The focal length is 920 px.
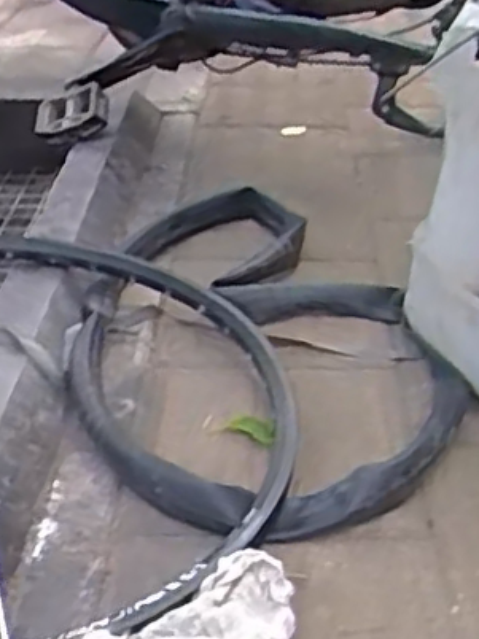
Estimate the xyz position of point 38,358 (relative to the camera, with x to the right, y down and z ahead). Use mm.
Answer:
(-185, 37, 866)

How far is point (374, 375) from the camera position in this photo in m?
0.90

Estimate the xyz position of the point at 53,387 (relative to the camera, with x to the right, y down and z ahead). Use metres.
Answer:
(-0.170, 0.063, 0.854)

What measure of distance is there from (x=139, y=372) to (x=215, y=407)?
116 millimetres

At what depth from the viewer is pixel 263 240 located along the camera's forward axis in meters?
1.14

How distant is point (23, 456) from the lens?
76.3 cm

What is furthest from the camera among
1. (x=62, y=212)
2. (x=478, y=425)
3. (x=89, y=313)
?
(x=62, y=212)

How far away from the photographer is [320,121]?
5.272ft

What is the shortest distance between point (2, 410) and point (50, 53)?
135.6cm

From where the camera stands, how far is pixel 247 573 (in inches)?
24.20

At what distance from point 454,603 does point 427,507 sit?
100 mm

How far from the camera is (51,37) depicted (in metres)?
2.11

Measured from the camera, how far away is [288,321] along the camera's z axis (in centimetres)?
97.8

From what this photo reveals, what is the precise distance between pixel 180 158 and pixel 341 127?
0.31m

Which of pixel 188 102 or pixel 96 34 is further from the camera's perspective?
pixel 96 34

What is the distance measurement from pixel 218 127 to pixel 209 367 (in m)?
0.73

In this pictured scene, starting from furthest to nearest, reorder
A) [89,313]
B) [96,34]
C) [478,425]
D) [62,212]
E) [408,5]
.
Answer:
1. [96,34]
2. [408,5]
3. [62,212]
4. [89,313]
5. [478,425]

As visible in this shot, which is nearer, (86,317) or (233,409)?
(233,409)

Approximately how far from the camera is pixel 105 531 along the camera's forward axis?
28.22 inches

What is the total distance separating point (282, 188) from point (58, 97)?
1.250ft

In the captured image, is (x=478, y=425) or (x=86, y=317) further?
(x=86, y=317)

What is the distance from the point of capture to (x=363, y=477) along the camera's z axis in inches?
27.93

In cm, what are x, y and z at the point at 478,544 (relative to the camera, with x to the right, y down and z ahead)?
(18.1, 17.1, 68.2)
